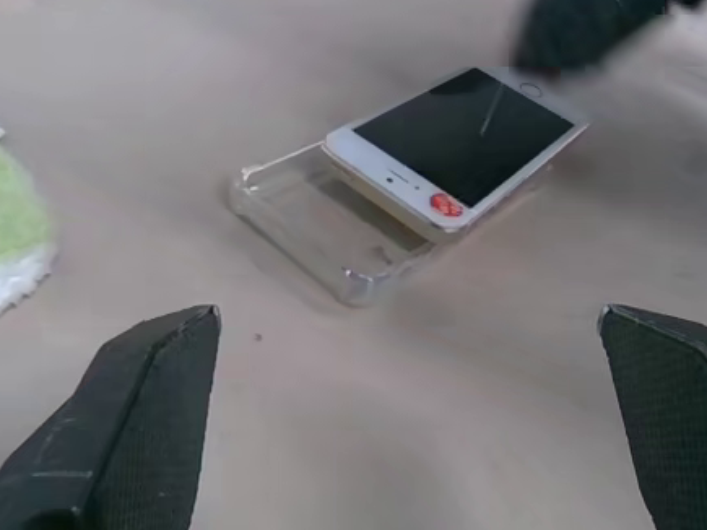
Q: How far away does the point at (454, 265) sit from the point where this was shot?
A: 20.4 cm
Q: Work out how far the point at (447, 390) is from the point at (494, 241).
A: 7.1 cm
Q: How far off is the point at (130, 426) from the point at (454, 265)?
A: 14.9 cm
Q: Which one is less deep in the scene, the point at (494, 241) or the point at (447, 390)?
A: the point at (447, 390)
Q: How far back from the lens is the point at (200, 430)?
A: 9.2 cm
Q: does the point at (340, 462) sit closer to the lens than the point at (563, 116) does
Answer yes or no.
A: yes
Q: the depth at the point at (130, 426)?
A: 6.6 cm
